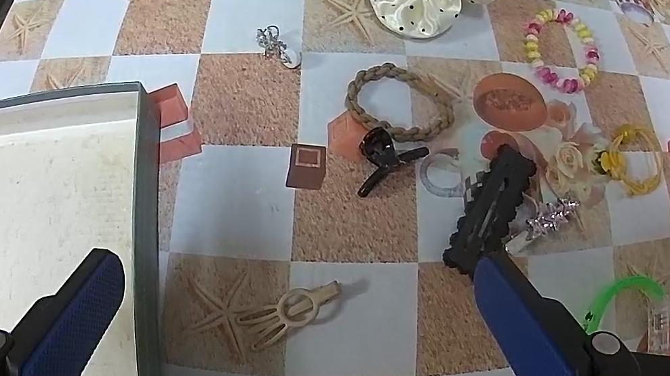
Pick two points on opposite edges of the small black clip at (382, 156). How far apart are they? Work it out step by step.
Actual size: about 2.4 cm
Endpoints: (367, 133), (392, 170)
Apparent size = sqrt((392 - 367)^2 + (170 - 133)^2) = 45 px
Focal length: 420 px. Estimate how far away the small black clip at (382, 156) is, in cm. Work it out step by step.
Depth = focal length * actual size / apparent size = 420 * 2.4 / 45 = 22.4 cm
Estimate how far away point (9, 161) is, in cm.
23.8
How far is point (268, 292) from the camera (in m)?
0.21
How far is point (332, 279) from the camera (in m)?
0.21
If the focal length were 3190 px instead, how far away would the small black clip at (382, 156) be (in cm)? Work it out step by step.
Depth = focal length * actual size / apparent size = 3190 * 2.4 / 45 = 170.1 cm
